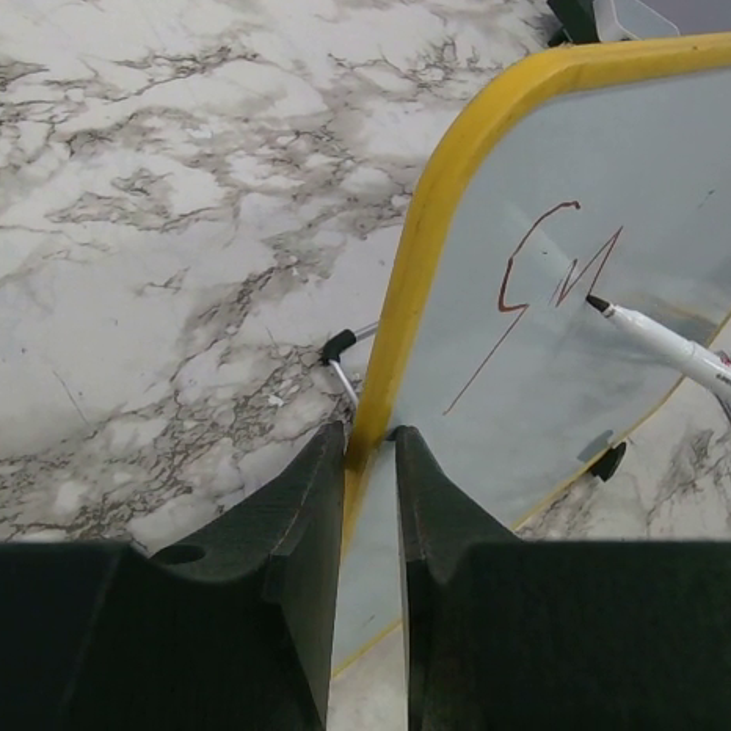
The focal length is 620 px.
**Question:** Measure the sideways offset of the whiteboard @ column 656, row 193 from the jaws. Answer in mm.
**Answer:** right 73 millimetres

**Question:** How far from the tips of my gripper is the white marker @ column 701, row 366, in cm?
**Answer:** 10.4 centimetres

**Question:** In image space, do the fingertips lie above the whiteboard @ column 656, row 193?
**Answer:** no

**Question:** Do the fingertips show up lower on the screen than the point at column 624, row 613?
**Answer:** no

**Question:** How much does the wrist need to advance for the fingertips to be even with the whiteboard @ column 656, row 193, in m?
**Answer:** 0.053 metres

